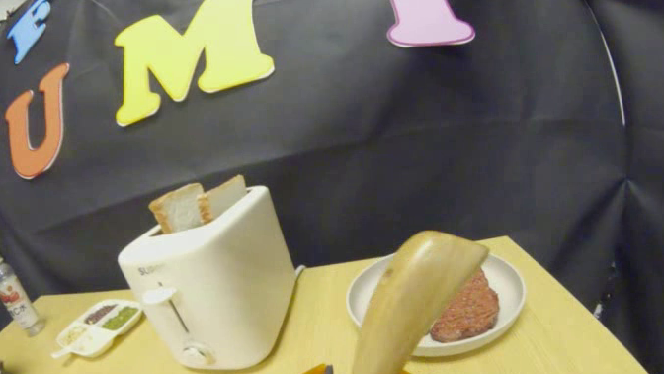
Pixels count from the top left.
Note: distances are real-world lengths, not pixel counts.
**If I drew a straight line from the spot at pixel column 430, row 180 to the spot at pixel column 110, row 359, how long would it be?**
About 61.9 cm.

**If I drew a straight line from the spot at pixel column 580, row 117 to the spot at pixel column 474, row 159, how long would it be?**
Estimated: 27.9 cm.

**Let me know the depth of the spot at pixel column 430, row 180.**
About 54.5 cm.

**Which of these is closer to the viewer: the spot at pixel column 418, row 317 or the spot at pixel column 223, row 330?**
Looks like the spot at pixel column 418, row 317.

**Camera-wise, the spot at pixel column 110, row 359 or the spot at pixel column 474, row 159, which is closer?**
Going with the spot at pixel column 110, row 359.

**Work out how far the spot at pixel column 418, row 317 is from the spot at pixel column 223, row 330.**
roughly 23.5 cm

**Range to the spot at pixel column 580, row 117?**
I'd estimate 49.0 cm.

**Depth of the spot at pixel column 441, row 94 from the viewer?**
The camera is 51.6 cm from the spot at pixel column 441, row 94.

